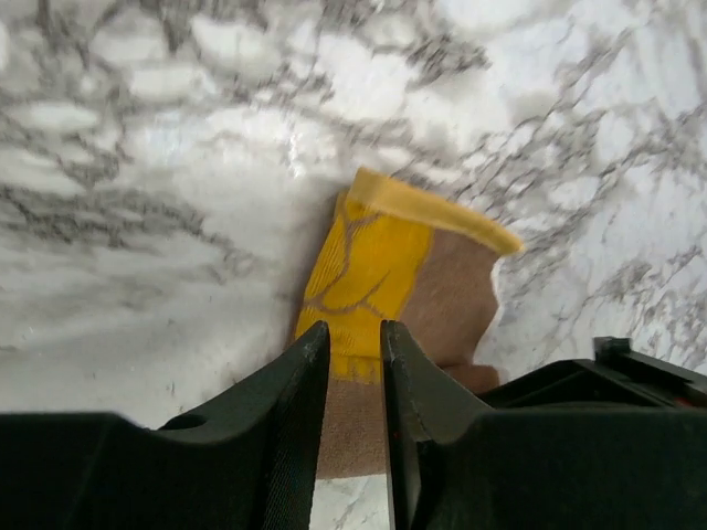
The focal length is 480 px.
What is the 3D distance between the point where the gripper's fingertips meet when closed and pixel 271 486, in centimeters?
8.2

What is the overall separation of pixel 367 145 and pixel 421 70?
58 mm

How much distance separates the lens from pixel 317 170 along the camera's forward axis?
0.233m

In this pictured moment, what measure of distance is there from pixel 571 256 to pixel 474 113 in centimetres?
15.8

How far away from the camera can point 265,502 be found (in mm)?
66

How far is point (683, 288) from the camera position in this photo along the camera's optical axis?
53.0 centimetres

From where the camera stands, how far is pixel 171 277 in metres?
0.199

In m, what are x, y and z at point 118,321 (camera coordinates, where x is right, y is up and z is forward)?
(-0.091, -0.022, 0.189)

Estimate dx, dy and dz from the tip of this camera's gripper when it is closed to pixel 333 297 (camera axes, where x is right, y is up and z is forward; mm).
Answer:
(-10, 5, 83)

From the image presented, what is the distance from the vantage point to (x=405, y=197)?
0.236 metres

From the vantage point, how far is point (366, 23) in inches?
9.50

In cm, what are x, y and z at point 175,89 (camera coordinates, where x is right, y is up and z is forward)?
(-7.0, 6.9, 19.2)

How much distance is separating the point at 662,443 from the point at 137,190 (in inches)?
7.57

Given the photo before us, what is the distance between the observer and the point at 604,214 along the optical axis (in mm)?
404

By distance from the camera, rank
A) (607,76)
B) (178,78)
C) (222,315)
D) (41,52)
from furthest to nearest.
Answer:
(607,76) > (222,315) > (178,78) > (41,52)

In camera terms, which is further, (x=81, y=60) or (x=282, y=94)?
(x=282, y=94)

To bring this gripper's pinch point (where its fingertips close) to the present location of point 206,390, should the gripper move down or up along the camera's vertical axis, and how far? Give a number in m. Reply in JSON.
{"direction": "down", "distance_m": 0.035}

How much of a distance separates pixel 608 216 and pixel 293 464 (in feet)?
1.329

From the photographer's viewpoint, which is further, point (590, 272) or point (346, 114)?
point (590, 272)

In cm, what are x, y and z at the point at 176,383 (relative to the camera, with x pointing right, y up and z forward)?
(-7.4, -5.0, 20.4)

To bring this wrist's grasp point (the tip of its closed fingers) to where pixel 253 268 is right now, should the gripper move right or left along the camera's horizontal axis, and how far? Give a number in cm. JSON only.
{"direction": "left", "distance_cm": 4.5}

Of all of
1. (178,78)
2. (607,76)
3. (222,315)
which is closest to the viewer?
(178,78)

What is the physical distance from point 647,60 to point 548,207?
0.201 m

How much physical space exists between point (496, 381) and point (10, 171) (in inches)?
10.56

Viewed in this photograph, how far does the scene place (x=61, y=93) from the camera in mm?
171

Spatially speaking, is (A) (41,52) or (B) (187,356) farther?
(B) (187,356)

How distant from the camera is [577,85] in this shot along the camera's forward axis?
35.8cm
